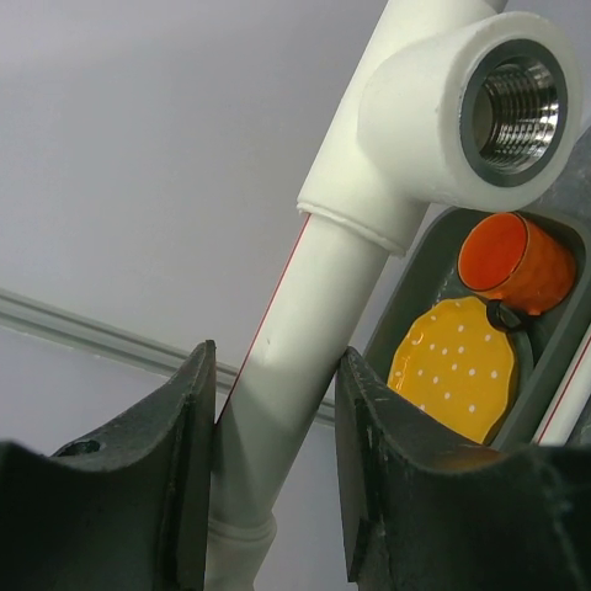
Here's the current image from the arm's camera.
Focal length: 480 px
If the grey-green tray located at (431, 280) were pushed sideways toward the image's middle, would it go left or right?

Left

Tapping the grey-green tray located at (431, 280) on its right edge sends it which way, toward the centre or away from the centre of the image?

Toward the centre

